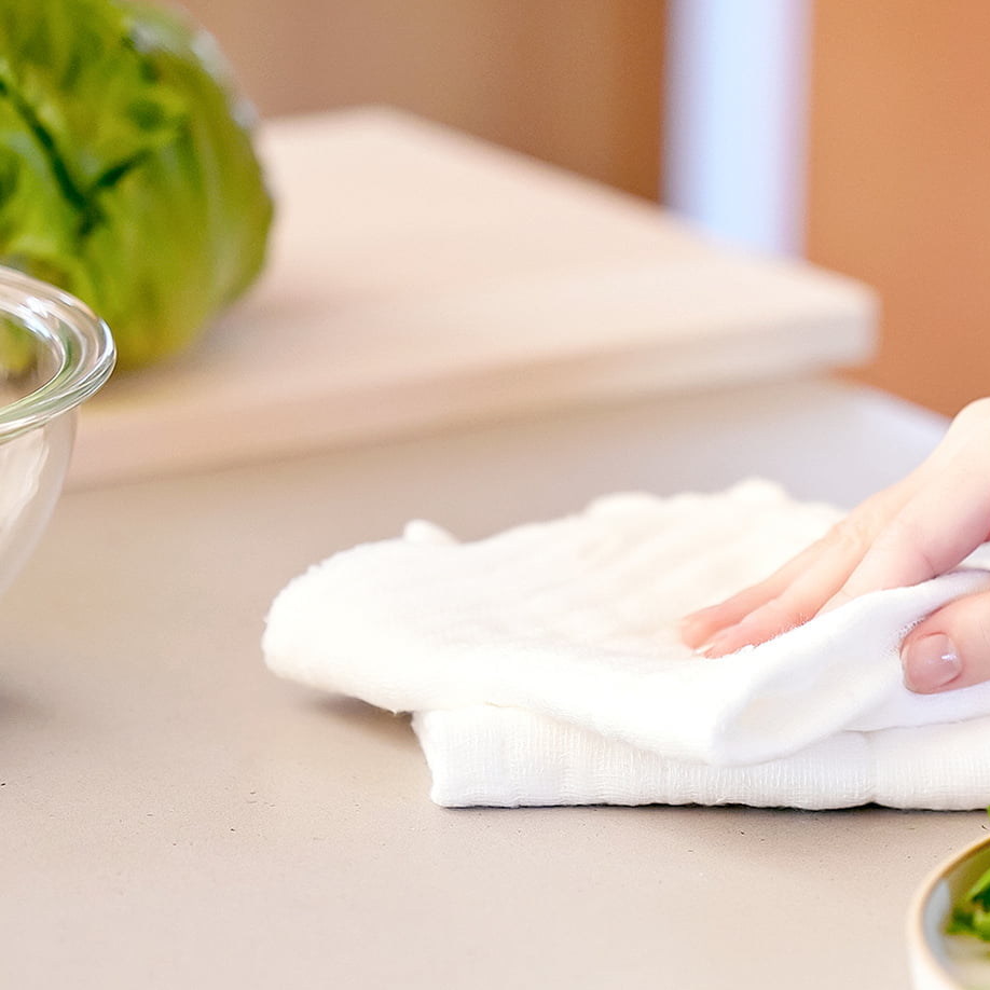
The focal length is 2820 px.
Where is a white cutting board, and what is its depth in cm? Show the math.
Pixel: (456, 308)
Edges: (82, 411), (867, 290)
Span in pixels = √((867 - 82)² + (411 - 290)²) = 794 px
True span ≈ 30.0 cm
Distance = focal length × true span / span in pixels = 2820 × 30.0 / 794 = 106.5 cm
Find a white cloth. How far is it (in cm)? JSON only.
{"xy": [649, 705], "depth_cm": 67.8}
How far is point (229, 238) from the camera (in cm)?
95.8
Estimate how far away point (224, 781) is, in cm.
71.9
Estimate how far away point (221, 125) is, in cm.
95.2
